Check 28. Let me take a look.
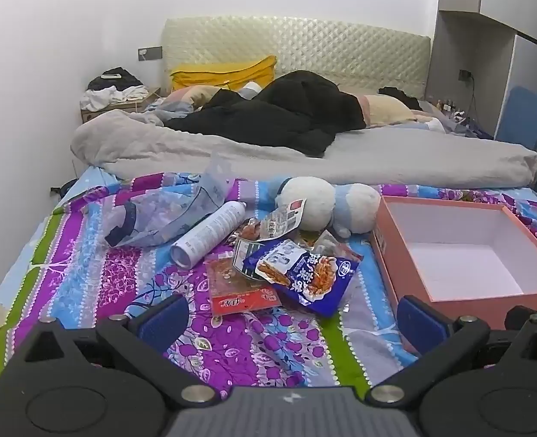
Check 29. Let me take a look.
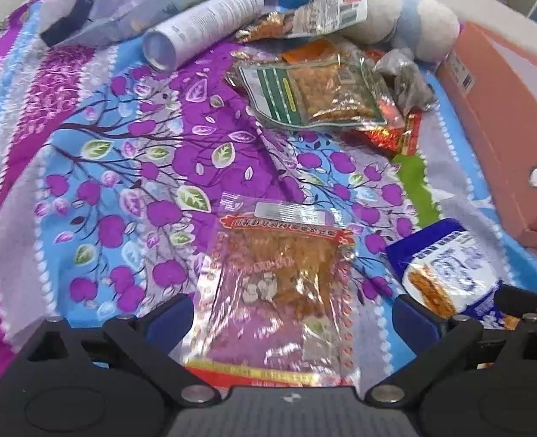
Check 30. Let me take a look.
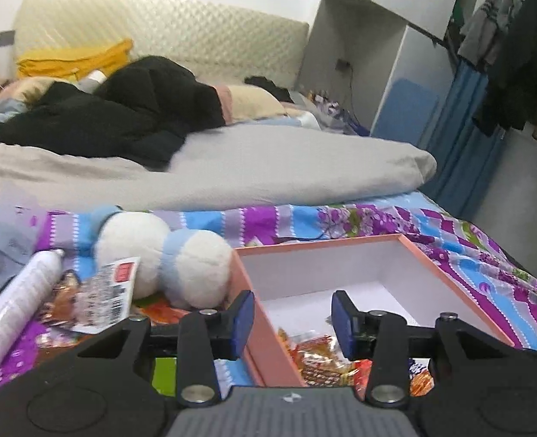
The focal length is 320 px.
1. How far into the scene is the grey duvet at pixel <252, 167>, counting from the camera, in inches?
Somewhere near 31.0 in.
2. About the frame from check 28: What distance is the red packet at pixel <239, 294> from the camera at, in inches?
That's 20.5 in.
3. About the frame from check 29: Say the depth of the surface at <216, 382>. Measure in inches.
That's 6.8 in.
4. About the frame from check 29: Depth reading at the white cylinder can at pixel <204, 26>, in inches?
Looks like 12.7 in.
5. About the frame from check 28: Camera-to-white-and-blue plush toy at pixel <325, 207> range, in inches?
Roughly 26.6 in.
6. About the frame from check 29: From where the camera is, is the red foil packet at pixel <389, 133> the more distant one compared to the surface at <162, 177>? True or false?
True
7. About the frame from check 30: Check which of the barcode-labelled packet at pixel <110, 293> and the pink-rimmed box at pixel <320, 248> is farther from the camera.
Probably the pink-rimmed box.
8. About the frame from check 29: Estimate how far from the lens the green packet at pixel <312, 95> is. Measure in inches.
It's roughly 12.2 in from the lens.
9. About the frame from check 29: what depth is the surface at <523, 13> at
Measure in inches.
48.0 in from the camera.
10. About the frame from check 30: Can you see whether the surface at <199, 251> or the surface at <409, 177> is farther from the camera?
The surface at <409, 177>.
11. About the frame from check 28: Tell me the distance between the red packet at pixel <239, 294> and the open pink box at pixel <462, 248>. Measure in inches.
Estimated: 20.9 in.
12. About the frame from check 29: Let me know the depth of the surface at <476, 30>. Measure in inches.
Its depth is about 12.6 in.
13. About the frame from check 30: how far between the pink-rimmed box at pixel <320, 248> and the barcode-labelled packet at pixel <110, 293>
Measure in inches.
It comes to 12.7 in.
